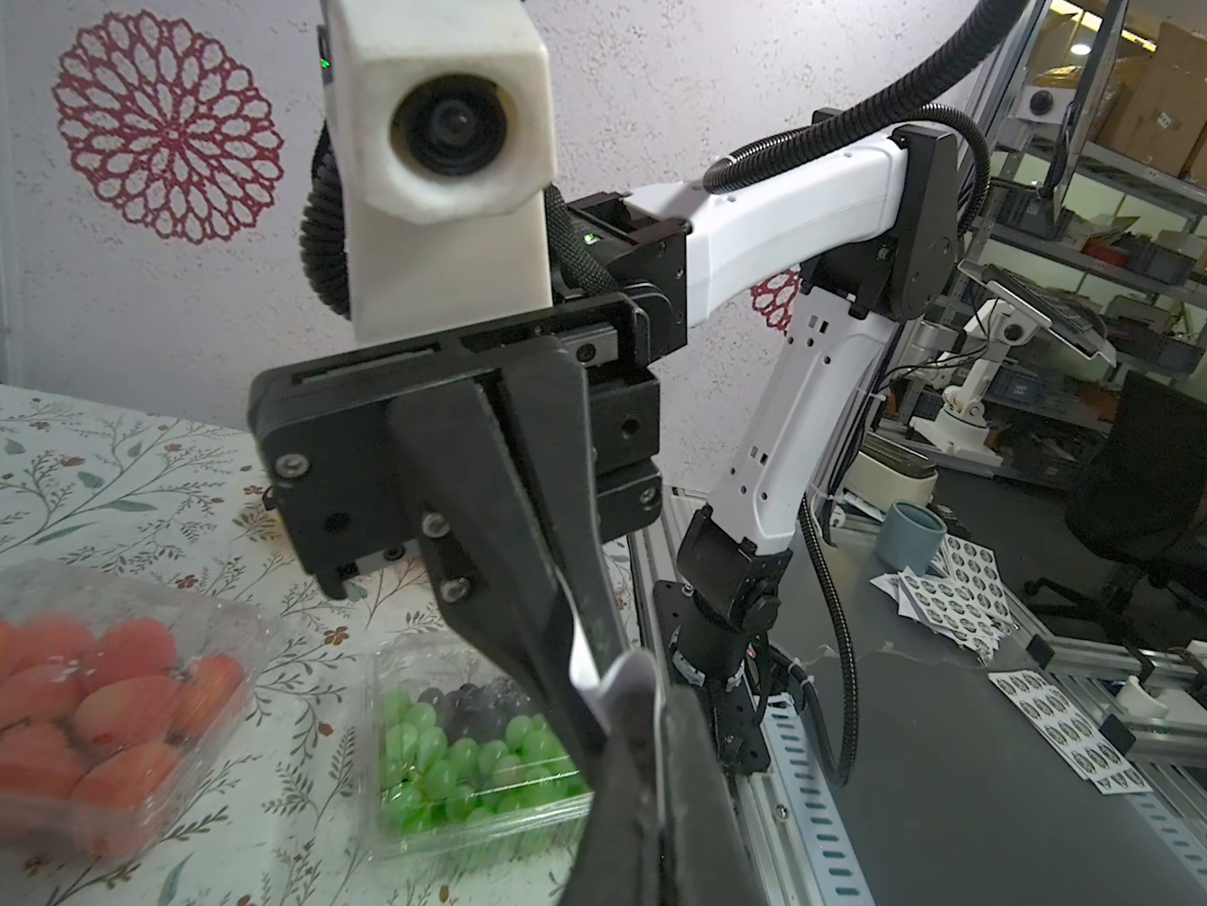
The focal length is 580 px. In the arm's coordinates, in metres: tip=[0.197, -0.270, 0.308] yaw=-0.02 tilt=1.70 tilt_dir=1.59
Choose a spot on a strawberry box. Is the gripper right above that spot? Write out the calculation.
Strawberry box: pixel (48, 704)
Going straight down, the gripper lands: below the image
Offset right in the image ~ -0.266 m
Offset up in the image ~ 0.159 m
Image right, in the arm's axes = (cos(yaw), sin(yaw)) = (cos(-0.02), sin(-0.02)) = (1.000, -0.020)
Image up, in the arm's axes = (-sin(yaw), cos(yaw)) = (0.020, 1.000)
Move = offset right * image right + offset up * image up = -0.266 * (1.000, -0.020) + 0.159 * (0.020, 1.000) = (-0.263, 0.164) m
New position = tip + move = (0.197, -0.270) + (-0.263, 0.164) = (-0.066, -0.106) m
Length of the move = sqrt((-0.263)**2 + 0.164**2) = 0.310 m
Lined up (within 0.02 m)? 0.310 >= 0.02, so no
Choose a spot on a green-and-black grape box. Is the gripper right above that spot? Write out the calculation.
Green-and-black grape box: pixel (462, 757)
Going straight down, the gripper lands: below the image
Offset right in the image ~ -0.059 m
Offset up in the image ~ 0.192 m
Image right, in the arm's axes = (cos(yaw), sin(yaw)) = (cos(-0.02), sin(-0.02)) = (1.000, -0.020)
Image up, in the arm's axes = (-sin(yaw), cos(yaw)) = (0.020, 1.000)
Move = offset right * image right + offset up * image up = -0.059 * (1.000, -0.020) + 0.192 * (0.020, 1.000) = (-0.055, 0.193) m
New position = tip + move = (0.197, -0.270) + (-0.055, 0.193) = (0.142, -0.077) m
Length of the move = sqrt((-0.055)**2 + 0.193**2) = 0.201 m
Lined up (within 0.02 m)? 0.201 >= 0.02, so no
